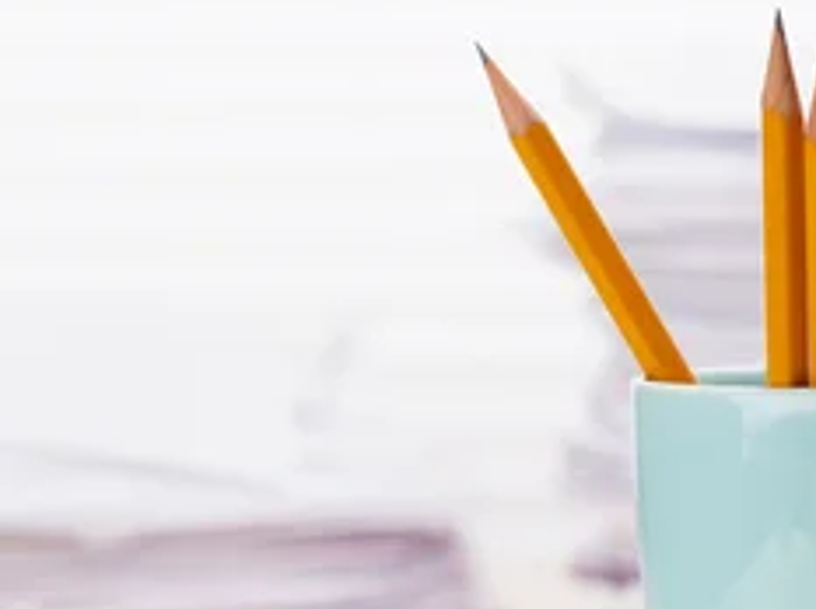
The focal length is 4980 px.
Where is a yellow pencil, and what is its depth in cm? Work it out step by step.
Location: (782, 222)
Opposite edges: (779, 15), (789, 383)
Span in the image = sqrt((789 - 779)^2 + (383 - 15)^2) = 368 px
Real span: about 6.0 cm
Distance from the camera = focal length * real span / span in the image = 4980 * 6.0 / 368 = 81.2 cm
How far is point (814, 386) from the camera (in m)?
0.82
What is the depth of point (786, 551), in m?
0.80
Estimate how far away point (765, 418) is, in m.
0.81
